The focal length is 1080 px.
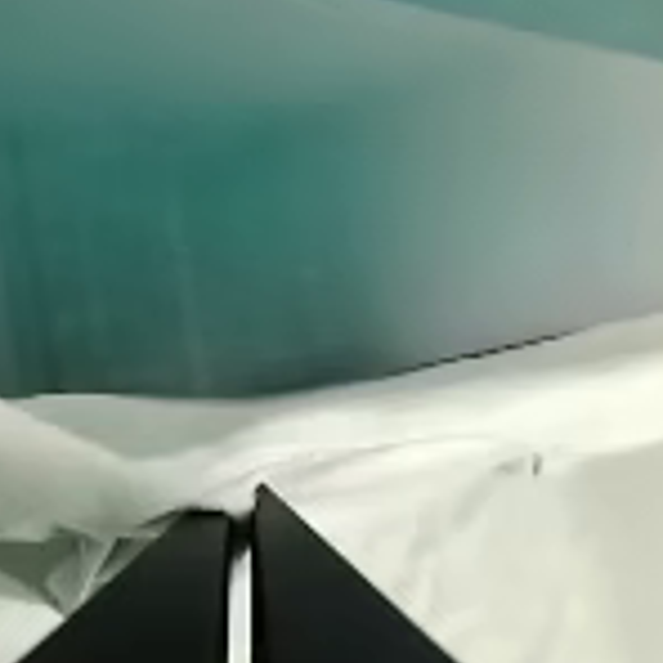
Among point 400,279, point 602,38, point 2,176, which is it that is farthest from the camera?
point 602,38

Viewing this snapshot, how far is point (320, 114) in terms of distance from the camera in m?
0.479

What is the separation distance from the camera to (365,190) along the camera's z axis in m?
0.489

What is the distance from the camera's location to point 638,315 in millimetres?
651

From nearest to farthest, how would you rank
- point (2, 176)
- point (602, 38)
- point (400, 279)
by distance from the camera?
1. point (2, 176)
2. point (400, 279)
3. point (602, 38)

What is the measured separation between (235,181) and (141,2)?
0.259 feet

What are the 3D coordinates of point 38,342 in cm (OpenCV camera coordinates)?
(-9.6, 0.4, 34.6)

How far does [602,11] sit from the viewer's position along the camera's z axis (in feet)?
2.347

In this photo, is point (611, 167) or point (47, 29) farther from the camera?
point (611, 167)

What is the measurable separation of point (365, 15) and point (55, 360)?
26.0 centimetres

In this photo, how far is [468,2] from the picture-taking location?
59.5 centimetres

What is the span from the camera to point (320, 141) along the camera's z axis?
47.5cm

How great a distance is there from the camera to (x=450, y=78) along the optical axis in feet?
1.845

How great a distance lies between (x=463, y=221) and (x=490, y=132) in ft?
0.221

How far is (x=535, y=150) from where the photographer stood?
607 millimetres

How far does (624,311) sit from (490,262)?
0.131 m

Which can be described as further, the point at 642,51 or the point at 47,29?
the point at 642,51

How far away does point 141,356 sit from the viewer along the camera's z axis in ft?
1.232

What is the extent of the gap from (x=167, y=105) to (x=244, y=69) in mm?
51

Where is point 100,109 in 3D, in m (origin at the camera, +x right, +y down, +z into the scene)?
(-0.084, -0.081, 0.389)

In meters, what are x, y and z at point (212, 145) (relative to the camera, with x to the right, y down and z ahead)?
(-0.047, -0.074, 0.427)

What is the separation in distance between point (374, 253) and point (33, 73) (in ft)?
0.574

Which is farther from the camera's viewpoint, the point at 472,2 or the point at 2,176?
the point at 472,2
